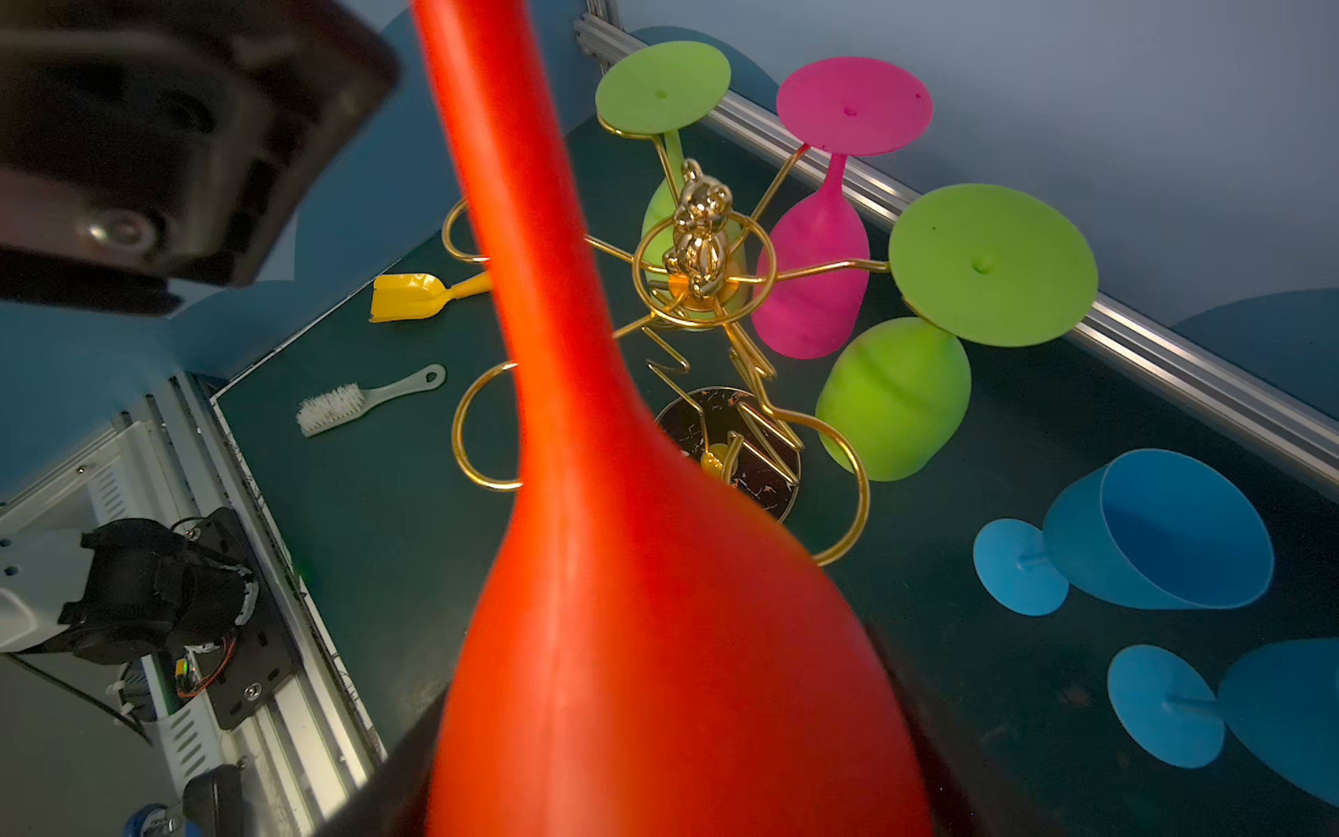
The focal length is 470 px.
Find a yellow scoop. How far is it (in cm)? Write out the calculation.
Pixel: (406, 294)
Endpoints: (372, 298), (472, 295)
Span in the image = √((472 - 372)² + (298 - 295)²) = 100 px
True span ≈ 12.4 cm
Distance from the camera = focal length · true span / span in the image = 470 · 12.4 / 100 = 58.3 cm
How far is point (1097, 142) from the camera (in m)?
0.387
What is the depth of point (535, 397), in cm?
6.1
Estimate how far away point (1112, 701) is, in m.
0.367
